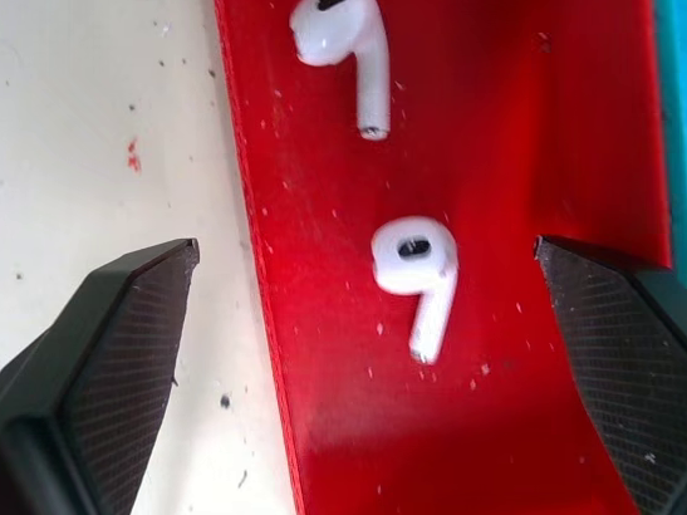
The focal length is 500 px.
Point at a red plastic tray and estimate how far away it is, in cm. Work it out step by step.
Pixel: (524, 137)
Opposite edges: (251, 225), (664, 194)
Span in the image = √((664 − 251)² + (225 − 194)²) = 414 px
Actual span ≈ 8.7 cm
Distance from the camera = focal length × actual span / span in the image = 500 × 8.7 / 414 = 10.5 cm
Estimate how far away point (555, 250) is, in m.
0.093
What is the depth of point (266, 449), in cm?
13.1
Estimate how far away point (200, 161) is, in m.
0.127
